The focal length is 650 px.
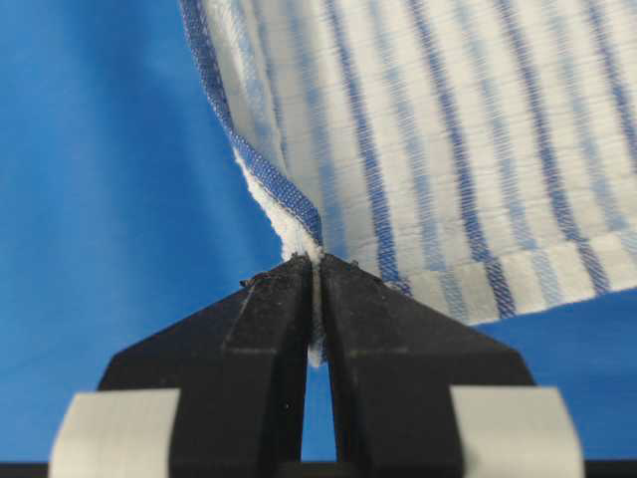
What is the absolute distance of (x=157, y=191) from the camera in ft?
0.693

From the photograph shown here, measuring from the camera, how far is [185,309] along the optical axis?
206mm

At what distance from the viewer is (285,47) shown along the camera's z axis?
0.198 meters

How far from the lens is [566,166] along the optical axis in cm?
19.0

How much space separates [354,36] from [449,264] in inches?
2.95

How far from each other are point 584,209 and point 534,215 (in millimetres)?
14

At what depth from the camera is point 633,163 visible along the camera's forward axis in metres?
0.189

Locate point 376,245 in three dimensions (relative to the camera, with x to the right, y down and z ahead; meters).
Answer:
(0.018, -0.001, 0.191)

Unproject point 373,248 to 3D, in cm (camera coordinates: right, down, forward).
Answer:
(1.8, 0.0, 19.1)

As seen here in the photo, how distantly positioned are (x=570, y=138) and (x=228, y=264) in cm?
11.0

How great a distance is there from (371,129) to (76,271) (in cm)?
10.8

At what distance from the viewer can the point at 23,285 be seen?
0.220 metres

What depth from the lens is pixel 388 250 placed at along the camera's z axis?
0.190 meters

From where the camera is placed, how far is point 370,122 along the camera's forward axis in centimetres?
19.4
